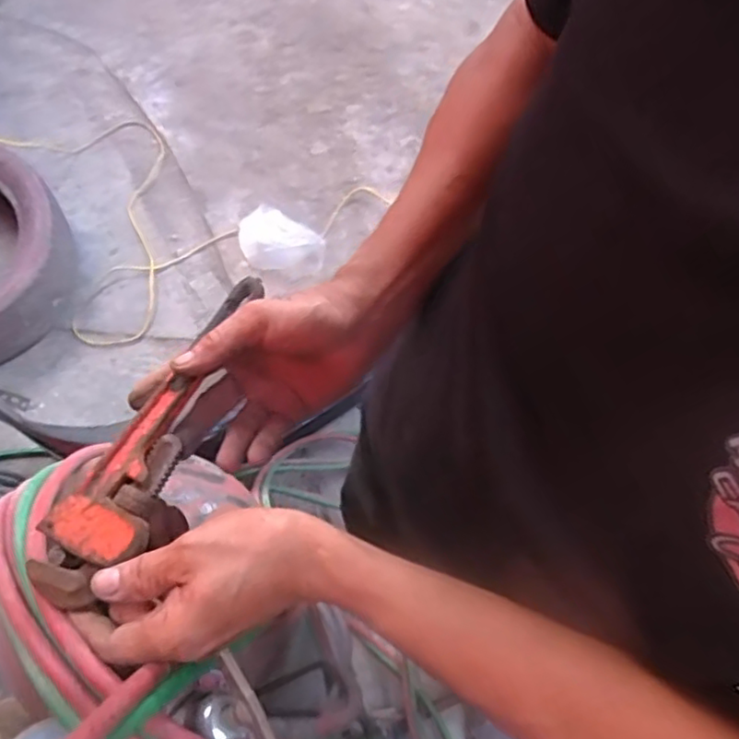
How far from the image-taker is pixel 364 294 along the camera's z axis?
1.367 feet

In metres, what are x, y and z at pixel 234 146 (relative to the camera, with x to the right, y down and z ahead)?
(-0.361, -0.583, 1.701)

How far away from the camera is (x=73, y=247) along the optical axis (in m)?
1.466

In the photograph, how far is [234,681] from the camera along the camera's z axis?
0.309m

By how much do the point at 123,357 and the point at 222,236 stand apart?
0.386 metres

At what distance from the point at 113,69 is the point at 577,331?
187.5 cm

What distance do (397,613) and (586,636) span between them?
9.1cm

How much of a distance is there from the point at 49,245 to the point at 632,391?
141.0 cm

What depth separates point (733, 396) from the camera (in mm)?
214

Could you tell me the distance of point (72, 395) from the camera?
1.371m

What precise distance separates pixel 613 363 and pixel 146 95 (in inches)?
70.69

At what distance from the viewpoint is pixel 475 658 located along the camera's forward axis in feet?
1.018

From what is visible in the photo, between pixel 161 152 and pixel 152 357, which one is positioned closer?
pixel 152 357

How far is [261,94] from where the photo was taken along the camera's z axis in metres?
1.780

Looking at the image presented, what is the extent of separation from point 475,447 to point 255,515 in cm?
12.4

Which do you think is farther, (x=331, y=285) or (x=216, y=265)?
(x=216, y=265)

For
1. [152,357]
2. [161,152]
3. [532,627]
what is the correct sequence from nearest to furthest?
[532,627] < [152,357] < [161,152]

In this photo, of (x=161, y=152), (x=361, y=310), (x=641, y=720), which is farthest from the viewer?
(x=161, y=152)

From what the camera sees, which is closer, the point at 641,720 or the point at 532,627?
the point at 641,720

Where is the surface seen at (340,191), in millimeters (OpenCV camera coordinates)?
(-80, -453, 1668)

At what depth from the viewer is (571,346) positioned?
0.279m

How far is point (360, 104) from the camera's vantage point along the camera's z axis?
1.816 meters

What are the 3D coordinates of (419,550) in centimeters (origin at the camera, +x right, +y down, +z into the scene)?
(3.2, 11.9, 41.7)
